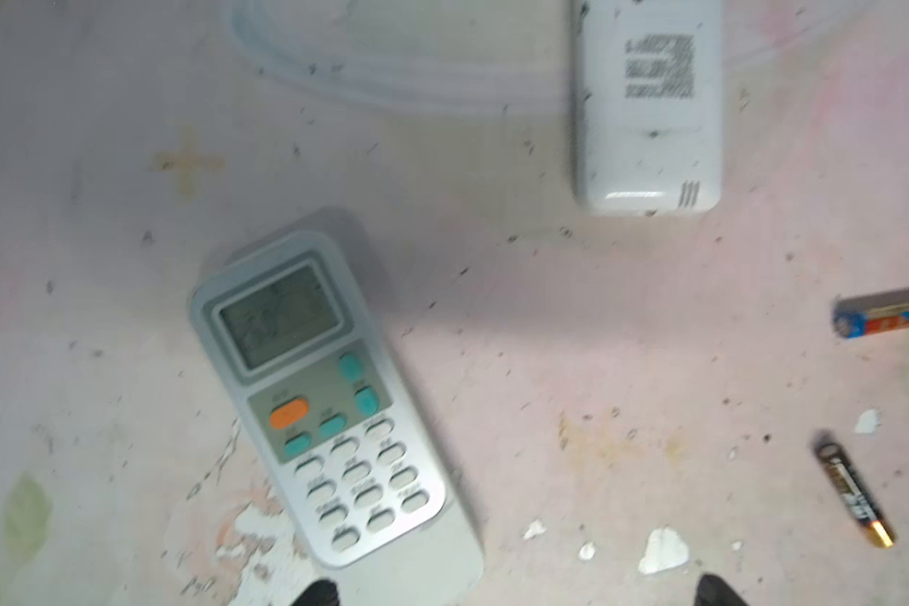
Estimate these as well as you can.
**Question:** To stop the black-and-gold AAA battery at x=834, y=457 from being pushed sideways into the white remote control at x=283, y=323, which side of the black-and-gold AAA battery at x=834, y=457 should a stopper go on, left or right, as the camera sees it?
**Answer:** left

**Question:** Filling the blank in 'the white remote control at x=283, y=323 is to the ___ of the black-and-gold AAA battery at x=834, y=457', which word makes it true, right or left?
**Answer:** left

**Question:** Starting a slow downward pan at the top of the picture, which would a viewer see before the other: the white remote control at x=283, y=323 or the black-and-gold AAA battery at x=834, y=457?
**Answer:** the white remote control

